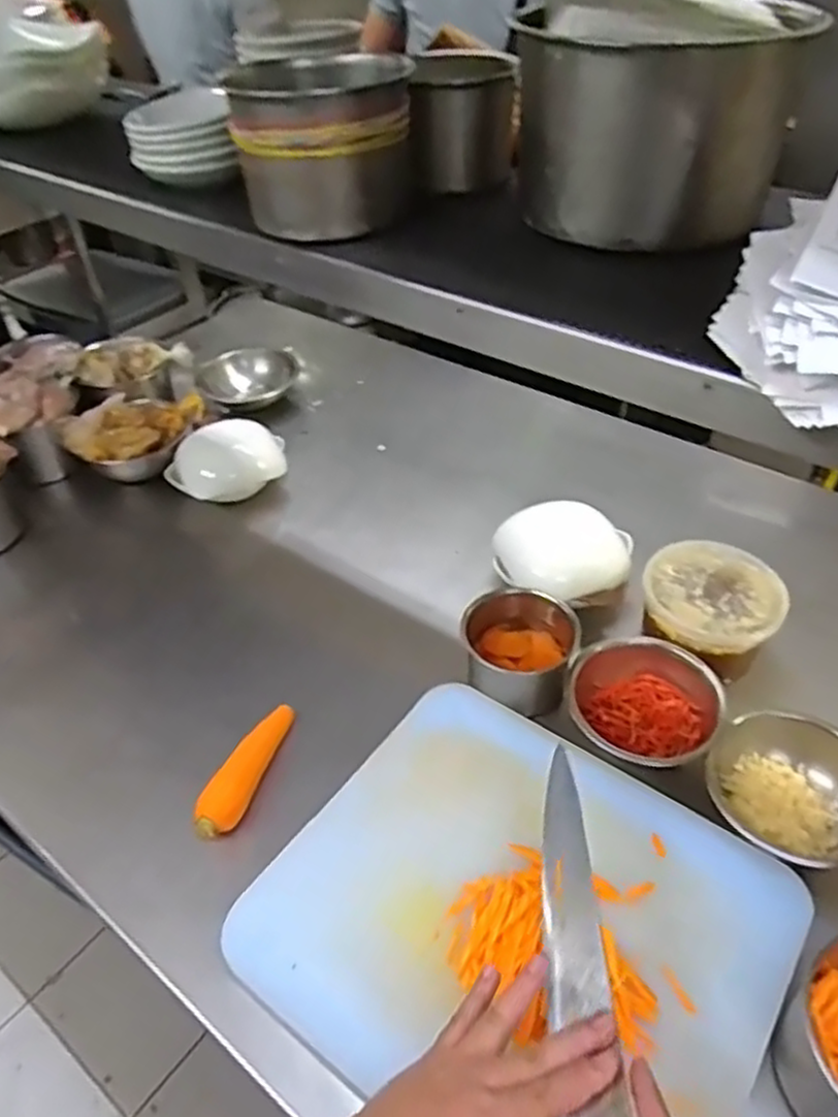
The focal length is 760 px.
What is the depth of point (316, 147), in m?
0.505
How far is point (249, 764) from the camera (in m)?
0.740
